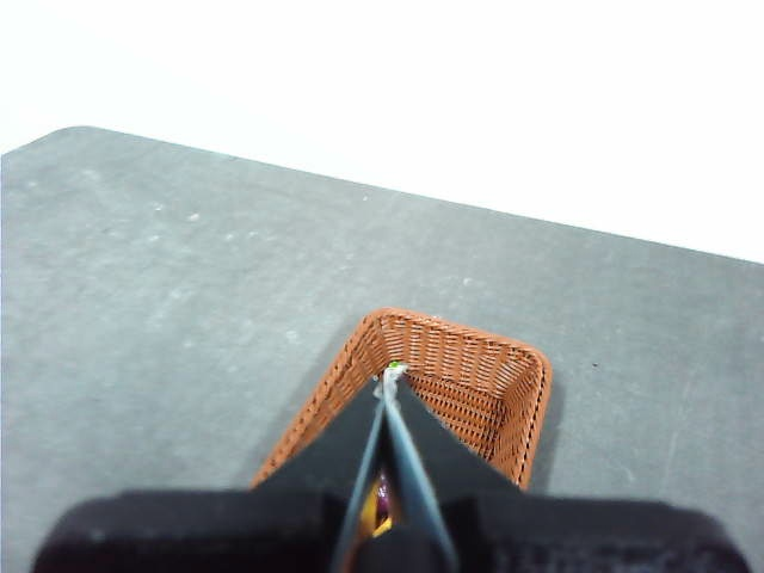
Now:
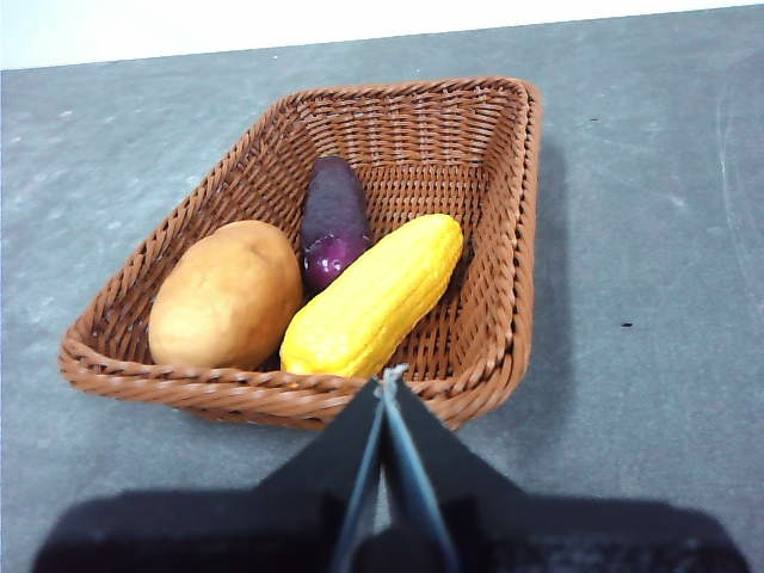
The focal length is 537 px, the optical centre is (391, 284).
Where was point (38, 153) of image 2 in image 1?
[173, 262]
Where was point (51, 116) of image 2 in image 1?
[182, 217]
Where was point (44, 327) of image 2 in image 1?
[185, 462]
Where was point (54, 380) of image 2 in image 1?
hidden
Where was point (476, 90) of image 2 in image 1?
[510, 350]
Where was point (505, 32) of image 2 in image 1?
[552, 229]
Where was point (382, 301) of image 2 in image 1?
hidden
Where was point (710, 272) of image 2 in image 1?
hidden
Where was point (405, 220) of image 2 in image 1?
hidden
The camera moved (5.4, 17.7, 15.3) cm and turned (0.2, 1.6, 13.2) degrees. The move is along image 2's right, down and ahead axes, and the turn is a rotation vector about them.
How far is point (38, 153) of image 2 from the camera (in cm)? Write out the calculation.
In image 1: (173, 262)
Lens distortion: small
Corrected for the turn = (173, 262) rotated by (-0.2, -1.6, -13.2) degrees = (156, 316)
Shift in y = 316 - 153 = 163 px
Pixels from centre = 316 - 284 = 32 px
Depth = (focal length * move down - pixels from centre * move ahead) / shift = (537 * 17.7 - 32 * 15.3) / 163 = (9504.9 - 489.6) / 163 = 9015.3 / 163 = 55.3 cm
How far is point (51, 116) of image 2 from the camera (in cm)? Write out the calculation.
In image 1: (182, 217)
Lens distortion: small
Corrected for the turn = (182, 217) rotated by (-0.2, -1.6, -13.2) degrees = (155, 270)
Shift in y = 270 - 116 = 154 px
Pixels from centre = 270 - 284 = -14 px
Depth = (focal length * move down - pixels from centre * move ahead) / shift = (537 * 17.7 - (-14) * 15.3) / 154 = (9504.9 - (-214.2)) / 154 = 9719.1 / 154 = 63.1 cm
